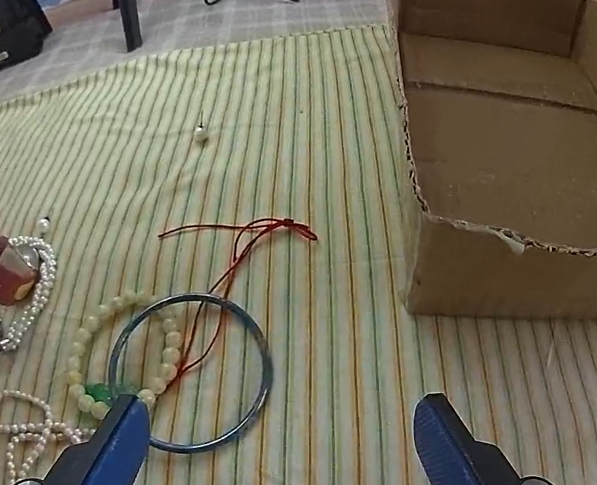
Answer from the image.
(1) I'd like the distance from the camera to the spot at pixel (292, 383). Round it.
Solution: ~7 in.
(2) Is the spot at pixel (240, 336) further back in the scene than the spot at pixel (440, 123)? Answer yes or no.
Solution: No.
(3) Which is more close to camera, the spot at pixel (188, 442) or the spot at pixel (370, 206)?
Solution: The spot at pixel (188, 442).
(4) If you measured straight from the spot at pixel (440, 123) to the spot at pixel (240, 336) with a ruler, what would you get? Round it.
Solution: ~7 in.
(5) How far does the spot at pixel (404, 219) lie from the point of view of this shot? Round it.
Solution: ~8 in.
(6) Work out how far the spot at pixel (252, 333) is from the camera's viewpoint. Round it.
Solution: ~7 in.
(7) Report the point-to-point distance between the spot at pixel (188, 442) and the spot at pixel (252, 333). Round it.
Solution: ~2 in.
